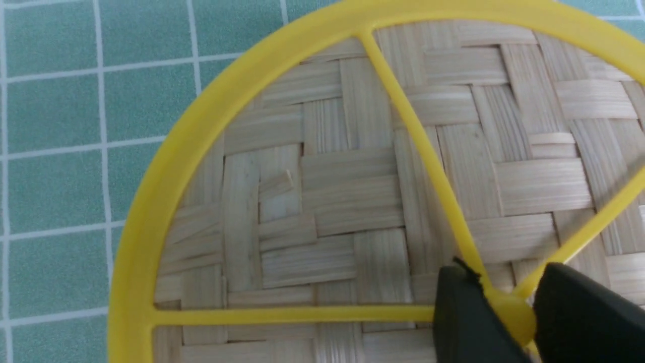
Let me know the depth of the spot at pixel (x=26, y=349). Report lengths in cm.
around 19.6 cm
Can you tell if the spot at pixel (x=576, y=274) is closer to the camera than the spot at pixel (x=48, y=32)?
yes
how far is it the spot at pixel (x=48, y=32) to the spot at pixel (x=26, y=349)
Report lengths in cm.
around 14.9 cm
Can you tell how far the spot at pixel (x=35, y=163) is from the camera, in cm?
around 21.4 cm
